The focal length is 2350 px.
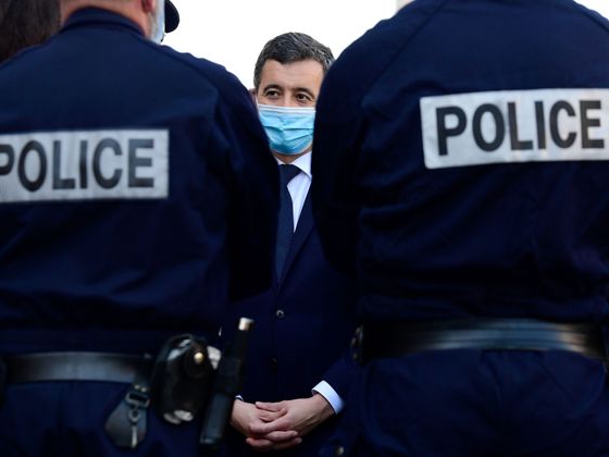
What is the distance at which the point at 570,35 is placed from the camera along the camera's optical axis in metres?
6.23

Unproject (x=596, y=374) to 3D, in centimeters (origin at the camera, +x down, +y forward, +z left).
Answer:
(38, 603, -75)

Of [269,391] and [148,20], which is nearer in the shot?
[148,20]

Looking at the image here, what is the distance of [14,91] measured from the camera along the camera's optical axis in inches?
251

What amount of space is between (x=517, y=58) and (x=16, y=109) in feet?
4.40

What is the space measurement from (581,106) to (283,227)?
9.00ft

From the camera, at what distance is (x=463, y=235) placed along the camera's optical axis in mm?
5975

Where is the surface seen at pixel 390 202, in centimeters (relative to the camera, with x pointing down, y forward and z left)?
(-7, 618, -23)

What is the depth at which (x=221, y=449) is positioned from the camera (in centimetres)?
655

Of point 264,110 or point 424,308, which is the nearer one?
point 424,308

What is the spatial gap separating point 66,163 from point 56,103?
0.22 metres

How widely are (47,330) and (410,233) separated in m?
0.97

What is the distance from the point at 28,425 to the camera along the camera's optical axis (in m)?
5.93

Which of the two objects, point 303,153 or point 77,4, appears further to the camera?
point 303,153

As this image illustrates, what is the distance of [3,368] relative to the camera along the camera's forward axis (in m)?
6.08

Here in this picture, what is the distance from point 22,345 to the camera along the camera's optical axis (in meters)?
6.12

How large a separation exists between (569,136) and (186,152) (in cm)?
101

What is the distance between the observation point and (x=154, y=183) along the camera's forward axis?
6087mm

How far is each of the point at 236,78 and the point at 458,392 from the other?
1.26m

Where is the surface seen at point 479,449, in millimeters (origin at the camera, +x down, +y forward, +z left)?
(544, 5780, -429)

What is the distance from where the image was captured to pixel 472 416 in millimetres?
5765
